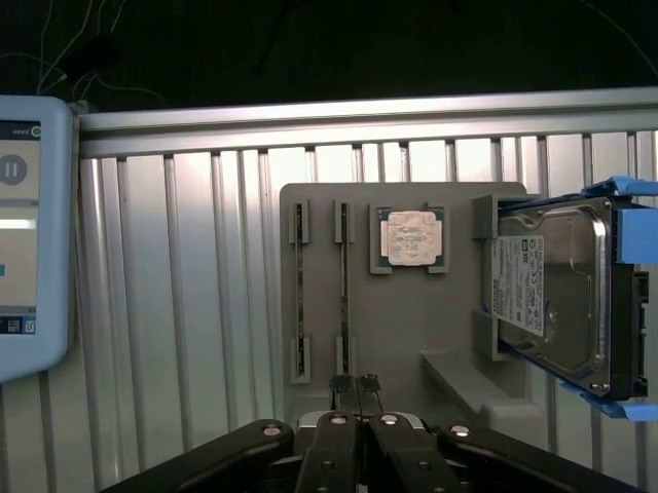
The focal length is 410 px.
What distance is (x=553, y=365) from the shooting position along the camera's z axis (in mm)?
231

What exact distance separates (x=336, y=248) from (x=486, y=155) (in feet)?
0.493

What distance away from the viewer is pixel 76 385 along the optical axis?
13.38 inches

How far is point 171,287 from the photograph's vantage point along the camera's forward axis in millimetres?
339

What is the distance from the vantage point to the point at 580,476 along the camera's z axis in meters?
0.081

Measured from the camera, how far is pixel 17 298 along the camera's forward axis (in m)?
0.303

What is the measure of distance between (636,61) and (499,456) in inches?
59.33

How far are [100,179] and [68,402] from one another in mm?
191

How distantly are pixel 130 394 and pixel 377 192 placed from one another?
0.270 meters

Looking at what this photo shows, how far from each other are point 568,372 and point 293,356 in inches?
7.41

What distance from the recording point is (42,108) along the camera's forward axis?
30.4 centimetres

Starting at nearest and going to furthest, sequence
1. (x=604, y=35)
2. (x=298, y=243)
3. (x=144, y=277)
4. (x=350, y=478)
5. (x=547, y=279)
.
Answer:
(x=350, y=478)
(x=547, y=279)
(x=298, y=243)
(x=144, y=277)
(x=604, y=35)

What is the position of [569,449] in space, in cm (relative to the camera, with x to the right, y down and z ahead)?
(21.1, 17.3, 34.9)

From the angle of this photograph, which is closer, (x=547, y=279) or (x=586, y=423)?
(x=547, y=279)

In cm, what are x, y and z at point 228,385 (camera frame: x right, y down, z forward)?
(-8.4, 11.4, 34.2)

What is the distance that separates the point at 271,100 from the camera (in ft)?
3.660

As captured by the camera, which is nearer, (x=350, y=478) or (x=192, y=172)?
(x=350, y=478)

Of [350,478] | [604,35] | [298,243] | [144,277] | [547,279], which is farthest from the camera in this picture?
[604,35]

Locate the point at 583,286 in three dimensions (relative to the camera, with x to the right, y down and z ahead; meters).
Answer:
(0.131, 0.018, 0.206)

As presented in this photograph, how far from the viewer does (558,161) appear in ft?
1.128

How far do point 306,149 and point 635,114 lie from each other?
28.5 centimetres

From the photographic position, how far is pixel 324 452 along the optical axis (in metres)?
0.088
